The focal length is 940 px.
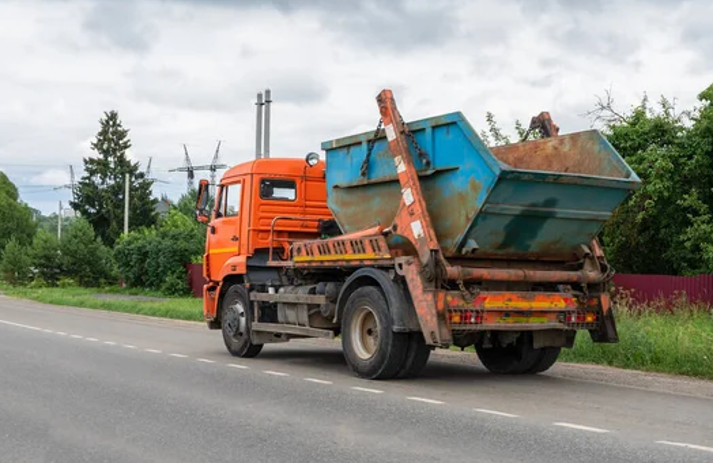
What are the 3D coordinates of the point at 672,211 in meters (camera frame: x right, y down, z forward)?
(8.08, -0.50, 24.08)

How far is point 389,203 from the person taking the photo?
11238 mm

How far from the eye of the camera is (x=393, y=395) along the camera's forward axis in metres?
9.68

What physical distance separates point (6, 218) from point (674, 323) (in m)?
68.0

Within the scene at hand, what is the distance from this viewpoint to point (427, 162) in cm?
1054

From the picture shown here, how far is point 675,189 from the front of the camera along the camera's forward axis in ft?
77.6

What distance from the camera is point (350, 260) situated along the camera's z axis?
11364mm

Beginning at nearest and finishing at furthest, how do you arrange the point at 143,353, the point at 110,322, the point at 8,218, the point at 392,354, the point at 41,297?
the point at 392,354
the point at 143,353
the point at 110,322
the point at 41,297
the point at 8,218

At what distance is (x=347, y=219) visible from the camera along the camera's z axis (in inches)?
477

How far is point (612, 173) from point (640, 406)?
9.42ft

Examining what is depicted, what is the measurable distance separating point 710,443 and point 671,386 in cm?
376

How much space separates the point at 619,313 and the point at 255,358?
6814 mm

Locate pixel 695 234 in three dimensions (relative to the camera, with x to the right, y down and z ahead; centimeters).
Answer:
(798, 8, 2217)

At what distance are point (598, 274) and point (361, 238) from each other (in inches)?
110

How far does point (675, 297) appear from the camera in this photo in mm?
21122

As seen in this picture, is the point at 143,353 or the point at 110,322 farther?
the point at 110,322

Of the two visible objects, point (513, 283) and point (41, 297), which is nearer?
point (513, 283)

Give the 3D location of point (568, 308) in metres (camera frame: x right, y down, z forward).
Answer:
(2.42, 0.88, 10.74)

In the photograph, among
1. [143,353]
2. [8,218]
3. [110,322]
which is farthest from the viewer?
[8,218]

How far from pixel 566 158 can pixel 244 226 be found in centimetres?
509

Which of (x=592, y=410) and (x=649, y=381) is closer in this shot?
(x=592, y=410)

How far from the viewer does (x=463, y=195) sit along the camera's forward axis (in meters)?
10.1

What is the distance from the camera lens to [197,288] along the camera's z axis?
1493 inches
